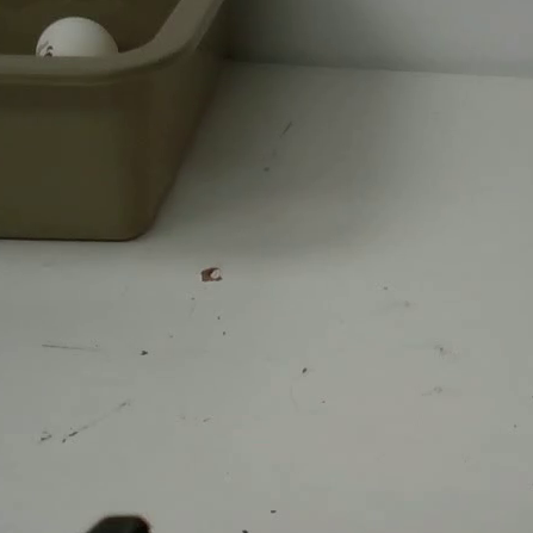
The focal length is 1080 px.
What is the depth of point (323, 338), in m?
0.395
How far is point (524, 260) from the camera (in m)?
0.433
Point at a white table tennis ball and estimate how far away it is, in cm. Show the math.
Location: (72, 36)
Endpoints: (39, 36), (111, 36)
Span in pixels = 111 - 39 = 72 px
True span ~ 3.4 cm
Distance = focal length * true span / span in pixels = 1080 * 3.4 / 72 = 51.0 cm
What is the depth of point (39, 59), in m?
0.380
